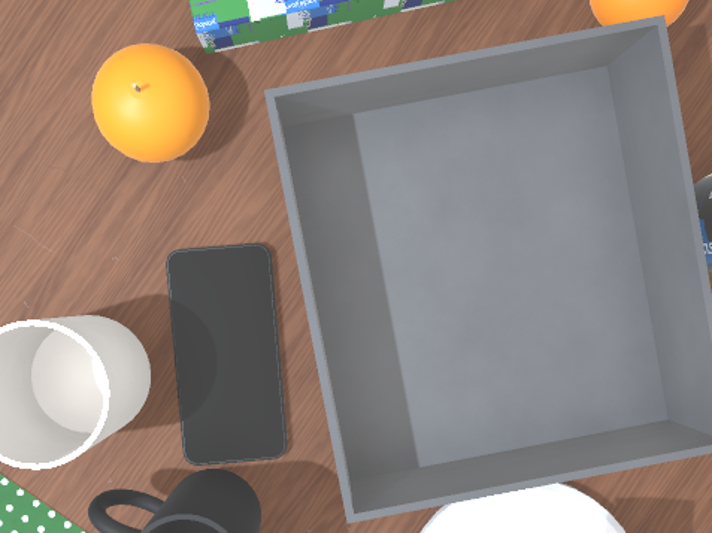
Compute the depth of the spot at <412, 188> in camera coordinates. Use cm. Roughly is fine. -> 51
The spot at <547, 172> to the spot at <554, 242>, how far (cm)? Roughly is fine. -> 5
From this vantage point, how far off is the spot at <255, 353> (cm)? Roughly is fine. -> 50
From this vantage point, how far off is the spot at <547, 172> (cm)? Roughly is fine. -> 52
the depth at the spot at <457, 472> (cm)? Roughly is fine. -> 48
